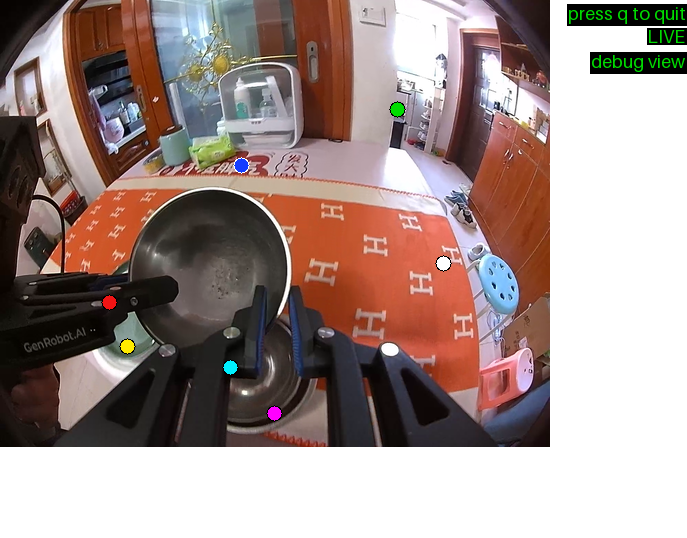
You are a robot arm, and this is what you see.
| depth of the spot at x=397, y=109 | 2018mm |
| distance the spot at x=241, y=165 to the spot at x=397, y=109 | 2625mm |
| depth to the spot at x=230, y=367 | 64mm |
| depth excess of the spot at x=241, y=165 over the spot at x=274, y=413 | 449mm |
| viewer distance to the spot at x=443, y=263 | 292mm |
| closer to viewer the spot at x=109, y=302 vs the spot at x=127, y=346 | The spot at x=109, y=302 |
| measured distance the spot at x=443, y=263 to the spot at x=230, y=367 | 395mm |
